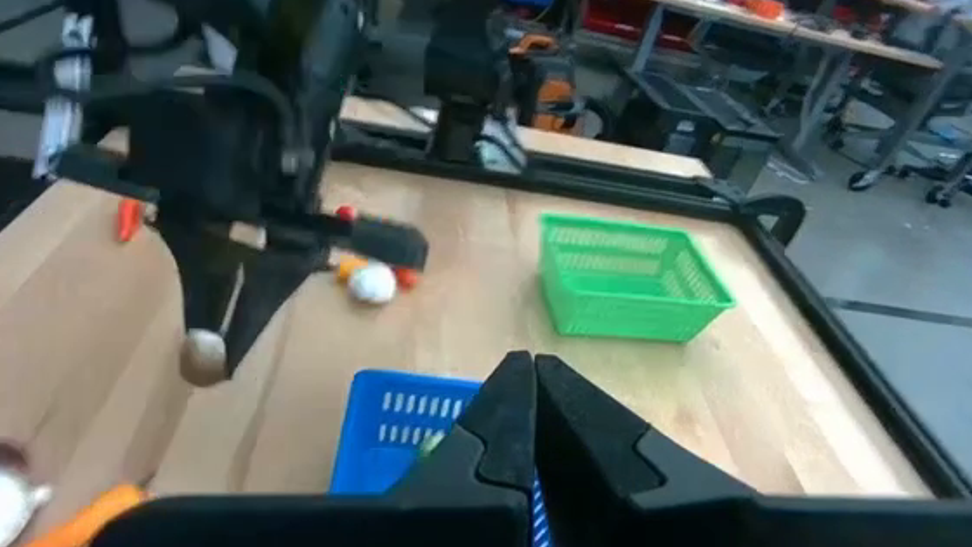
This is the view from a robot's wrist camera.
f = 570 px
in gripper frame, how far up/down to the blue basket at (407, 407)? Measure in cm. 13.4 centimeters down.
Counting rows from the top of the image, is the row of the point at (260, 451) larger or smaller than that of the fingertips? Larger.
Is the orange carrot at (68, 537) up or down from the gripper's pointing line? Down.
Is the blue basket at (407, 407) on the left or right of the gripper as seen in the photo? Left.
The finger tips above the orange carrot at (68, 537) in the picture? Yes.
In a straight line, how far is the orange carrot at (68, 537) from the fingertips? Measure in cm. ~28.4 centimeters.
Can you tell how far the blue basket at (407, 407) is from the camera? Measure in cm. ~33.8 centimeters.
